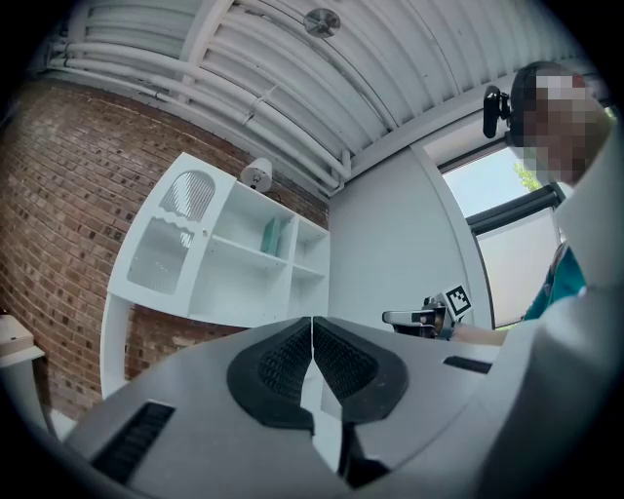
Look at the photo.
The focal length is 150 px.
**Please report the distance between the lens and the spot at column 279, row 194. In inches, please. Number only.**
49

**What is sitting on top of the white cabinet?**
A small white lamp is sitting on top of the cabinet.

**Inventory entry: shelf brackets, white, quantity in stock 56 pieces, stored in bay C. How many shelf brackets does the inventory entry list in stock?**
56 pieces

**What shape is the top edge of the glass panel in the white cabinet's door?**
The top edge of the glass panel is arched.

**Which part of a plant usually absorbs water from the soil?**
The roots usually absorb water from the soil.

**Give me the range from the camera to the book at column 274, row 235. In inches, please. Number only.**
30

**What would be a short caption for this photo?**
Gripper facing a white cabinet

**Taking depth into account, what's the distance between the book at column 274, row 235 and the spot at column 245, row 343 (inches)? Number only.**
29

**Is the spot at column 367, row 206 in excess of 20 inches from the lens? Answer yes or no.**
yes

